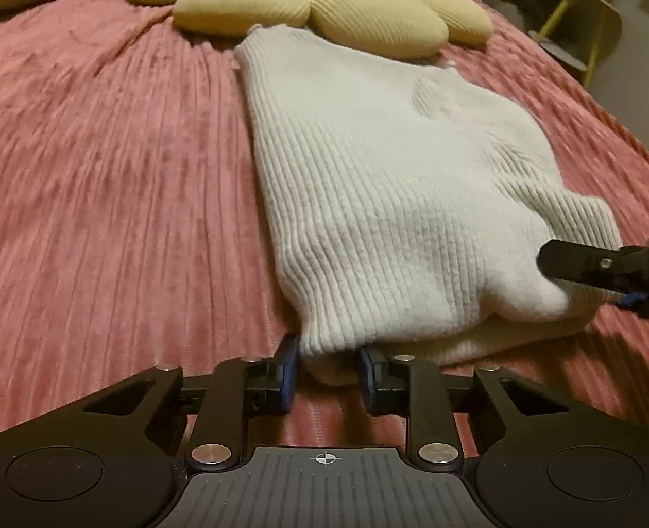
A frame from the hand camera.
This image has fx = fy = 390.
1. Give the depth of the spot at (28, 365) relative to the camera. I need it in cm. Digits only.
13.6
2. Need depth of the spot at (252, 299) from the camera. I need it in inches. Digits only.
7.1
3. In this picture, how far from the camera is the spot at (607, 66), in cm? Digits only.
148.3
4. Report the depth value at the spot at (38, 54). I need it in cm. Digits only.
29.3
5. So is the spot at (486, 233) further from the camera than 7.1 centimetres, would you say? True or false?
true
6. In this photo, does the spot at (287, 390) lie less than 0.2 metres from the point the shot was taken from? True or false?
true
